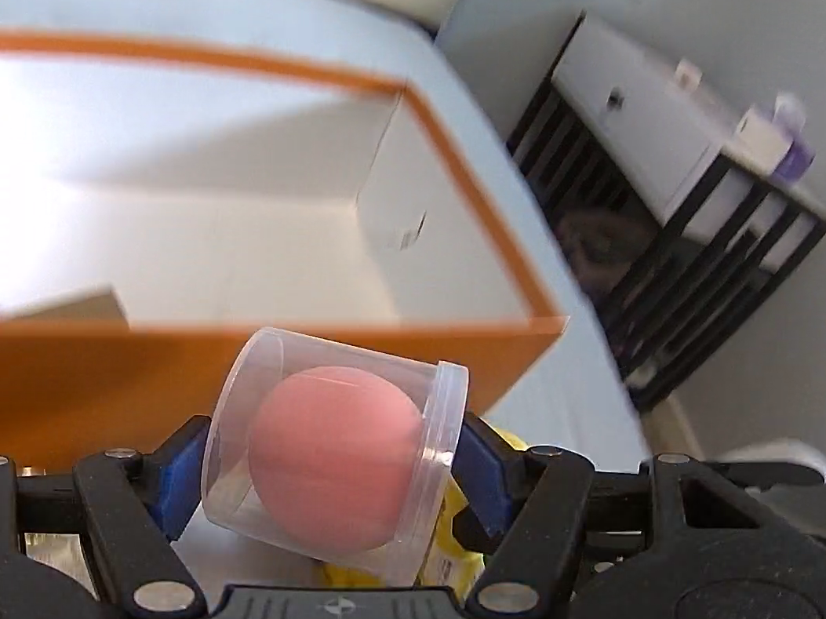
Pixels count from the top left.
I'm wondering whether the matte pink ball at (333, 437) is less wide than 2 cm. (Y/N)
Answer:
N
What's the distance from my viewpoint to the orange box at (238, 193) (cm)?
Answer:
41.6 cm
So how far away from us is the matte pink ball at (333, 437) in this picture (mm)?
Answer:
128 mm
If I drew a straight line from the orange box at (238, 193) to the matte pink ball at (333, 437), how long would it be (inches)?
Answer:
12.4 in
